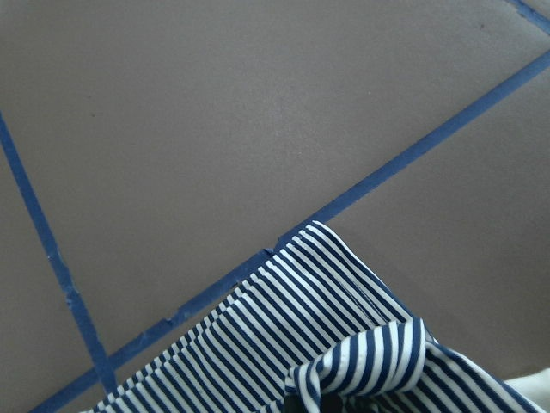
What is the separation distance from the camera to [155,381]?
240 mm

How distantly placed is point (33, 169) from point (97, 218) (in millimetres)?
79

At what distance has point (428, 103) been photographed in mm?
288

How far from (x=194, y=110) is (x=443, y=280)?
219 millimetres

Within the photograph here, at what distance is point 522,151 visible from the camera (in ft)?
0.864

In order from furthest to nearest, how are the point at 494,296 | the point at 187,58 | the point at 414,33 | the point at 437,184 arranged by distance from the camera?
1. the point at 187,58
2. the point at 414,33
3. the point at 437,184
4. the point at 494,296

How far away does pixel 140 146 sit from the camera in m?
0.312

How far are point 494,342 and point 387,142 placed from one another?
14.1 centimetres

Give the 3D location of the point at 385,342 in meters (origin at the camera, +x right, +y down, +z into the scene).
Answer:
(0.048, 0.060, 0.173)

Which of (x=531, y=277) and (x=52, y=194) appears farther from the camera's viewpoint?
(x=52, y=194)

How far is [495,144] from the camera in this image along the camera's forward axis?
10.55 inches

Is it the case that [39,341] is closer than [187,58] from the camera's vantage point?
Yes

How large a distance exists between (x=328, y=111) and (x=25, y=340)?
0.265 metres

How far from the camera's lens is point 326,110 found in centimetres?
29.9

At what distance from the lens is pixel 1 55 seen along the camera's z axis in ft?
1.242

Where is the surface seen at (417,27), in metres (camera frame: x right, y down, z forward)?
(0.112, -0.142, 0.316)

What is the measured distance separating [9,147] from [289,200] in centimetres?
24.3

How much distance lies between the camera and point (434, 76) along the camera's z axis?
11.65 inches

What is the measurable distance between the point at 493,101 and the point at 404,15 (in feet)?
0.342

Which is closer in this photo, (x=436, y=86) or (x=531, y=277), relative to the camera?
(x=531, y=277)

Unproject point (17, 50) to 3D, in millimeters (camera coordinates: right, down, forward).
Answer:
(-247, -148, 378)

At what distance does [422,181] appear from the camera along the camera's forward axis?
0.266m

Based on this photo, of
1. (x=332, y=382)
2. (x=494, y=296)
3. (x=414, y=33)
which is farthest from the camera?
(x=414, y=33)
